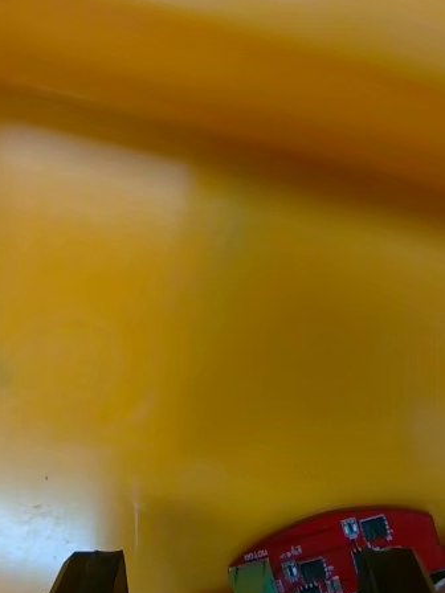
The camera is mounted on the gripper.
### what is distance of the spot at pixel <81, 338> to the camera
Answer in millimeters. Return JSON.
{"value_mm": 122}

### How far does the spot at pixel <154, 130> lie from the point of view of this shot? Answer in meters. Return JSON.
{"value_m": 0.112}

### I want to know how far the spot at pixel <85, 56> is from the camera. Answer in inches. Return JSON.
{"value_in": 4.3}

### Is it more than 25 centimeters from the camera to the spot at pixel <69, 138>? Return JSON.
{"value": false}

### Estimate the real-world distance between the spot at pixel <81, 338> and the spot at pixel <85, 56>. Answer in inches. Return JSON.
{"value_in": 2.4}

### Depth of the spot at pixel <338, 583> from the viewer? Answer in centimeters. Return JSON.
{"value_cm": 12.8}

